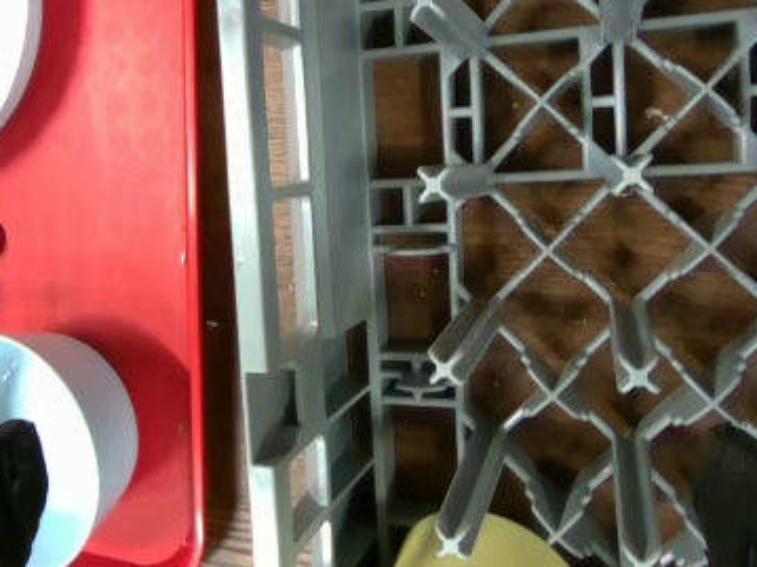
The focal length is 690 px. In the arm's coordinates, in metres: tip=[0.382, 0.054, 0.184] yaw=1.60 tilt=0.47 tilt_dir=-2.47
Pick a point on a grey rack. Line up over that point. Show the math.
Grey rack: pixel (302, 5)
Spot straight below the gripper: (507, 270)
Error right in the picture ≈ -0.064 m
Error up in the picture ≈ 0.096 m
Picture right, in the arm's axes = (cos(yaw), sin(yaw)) = (cos(1.60), sin(1.60)) = (-0.029, 1.000)
Picture up, in the arm's axes = (-sin(yaw), cos(yaw)) = (-1.000, -0.029)
Move = error right × picture right + error up × picture up = -0.064 × (-0.029, 1.000) + 0.096 × (-1.000, -0.029) = (-0.094, -0.067) m
New position = tip + move = (0.382, 0.054) + (-0.094, -0.067) = (0.288, -0.013) m
Distance to move = √((-0.094)² + (-0.067)²) = 0.115 m
Lined up to begin with (within 0.02 m)? 0.115 ≥ 0.02, so no
